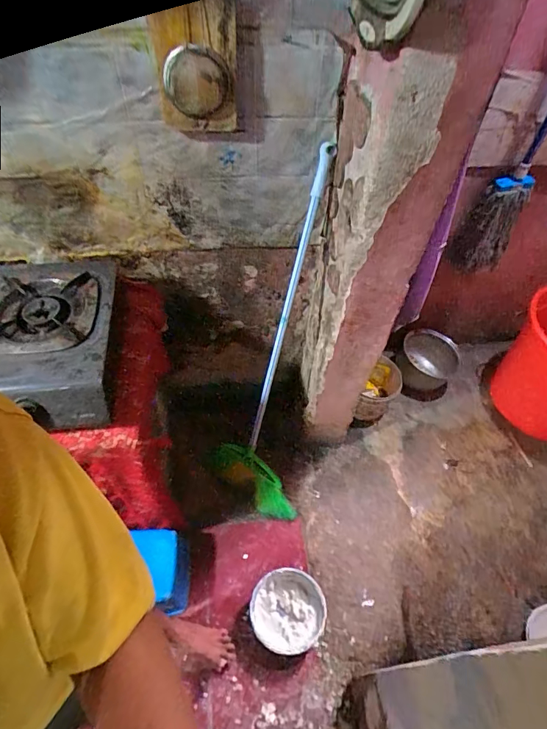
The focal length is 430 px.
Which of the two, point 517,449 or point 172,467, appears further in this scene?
point 517,449

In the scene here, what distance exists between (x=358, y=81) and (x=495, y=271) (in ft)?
3.418

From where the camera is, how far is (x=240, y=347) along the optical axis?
1329mm

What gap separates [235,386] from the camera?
4.594 feet

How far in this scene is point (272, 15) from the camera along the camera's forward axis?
623 millimetres

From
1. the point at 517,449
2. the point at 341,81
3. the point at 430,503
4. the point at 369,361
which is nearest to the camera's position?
the point at 341,81

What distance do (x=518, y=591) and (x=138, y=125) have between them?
161.6cm

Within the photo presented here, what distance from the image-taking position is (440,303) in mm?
1662

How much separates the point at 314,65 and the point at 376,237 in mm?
293

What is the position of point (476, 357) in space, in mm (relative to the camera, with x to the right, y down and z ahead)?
(822, -28, 1723)

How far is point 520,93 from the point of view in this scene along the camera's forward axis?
98.5cm

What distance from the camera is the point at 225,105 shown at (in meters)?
0.729

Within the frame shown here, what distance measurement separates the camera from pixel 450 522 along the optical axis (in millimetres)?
1434

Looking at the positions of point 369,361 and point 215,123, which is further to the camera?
point 369,361

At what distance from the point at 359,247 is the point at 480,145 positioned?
691mm

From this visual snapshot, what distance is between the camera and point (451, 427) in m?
1.621

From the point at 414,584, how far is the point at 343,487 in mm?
343

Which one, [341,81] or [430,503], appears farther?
[430,503]

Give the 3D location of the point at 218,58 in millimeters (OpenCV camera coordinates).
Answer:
(-84, -468, 651)

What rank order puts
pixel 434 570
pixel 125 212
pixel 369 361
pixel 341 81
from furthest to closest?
pixel 434 570 → pixel 369 361 → pixel 125 212 → pixel 341 81

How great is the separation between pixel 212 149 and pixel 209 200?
0.139 meters

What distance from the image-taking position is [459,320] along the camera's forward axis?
169.6cm

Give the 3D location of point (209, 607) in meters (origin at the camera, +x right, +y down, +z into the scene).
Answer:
(-0.183, 0.691, 1.211)
